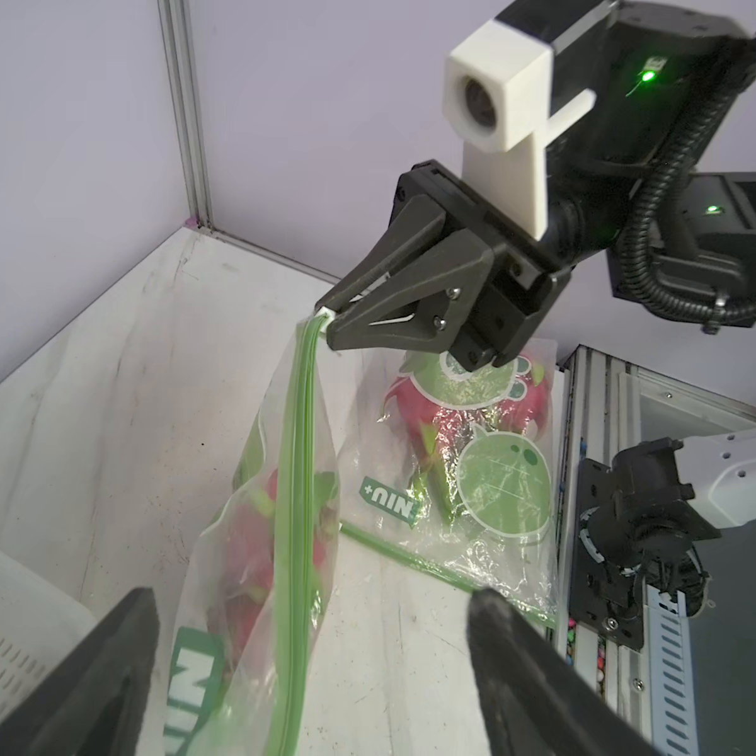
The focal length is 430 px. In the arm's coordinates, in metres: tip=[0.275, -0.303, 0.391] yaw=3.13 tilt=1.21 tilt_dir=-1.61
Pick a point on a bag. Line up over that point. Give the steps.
Bag: at (448, 452)
Spot straight below the gripper: (309, 660)
Error right in the picture: about 0.166 m
Error up in the picture: about 0.235 m
Picture right, in the arm's axes = (cos(yaw), sin(yaw)) = (cos(3.13), sin(3.13)) = (-1.000, 0.012)
Picture up, in the arm's axes = (-sin(yaw), cos(yaw)) = (-0.012, -1.000)
Move = error right * picture right + error up * picture up = 0.166 * (-1.000, 0.012) + 0.235 * (-0.012, -1.000) = (-0.169, -0.233) m
Goal = tip + move = (0.275, -0.303) + (-0.169, -0.233) = (0.106, -0.536) m
Distance to move = sqrt((-0.169)^2 + (-0.233)^2) = 0.288 m
Lined up to begin with (within 0.02 m)? 0.288 >= 0.02, so no
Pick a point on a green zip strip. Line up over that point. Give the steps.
Green zip strip: at (368, 539)
Spot straight below the gripper: (309, 660)
Error right in the picture: about 0.078 m
Error up in the picture: about 0.165 m
Picture right, in the arm's axes = (cos(yaw), sin(yaw)) = (cos(3.13), sin(3.13)) = (-1.000, 0.012)
Picture up, in the arm's axes = (-sin(yaw), cos(yaw)) = (-0.012, -1.000)
Move = error right * picture right + error up * picture up = 0.078 * (-1.000, 0.012) + 0.165 * (-0.012, -1.000) = (-0.080, -0.164) m
Goal = tip + move = (0.275, -0.303) + (-0.080, -0.164) = (0.195, -0.467) m
Distance to move = sqrt((-0.080)^2 + (-0.164)^2) = 0.182 m
Lined up to begin with (within 0.02 m)? 0.182 >= 0.02, so no
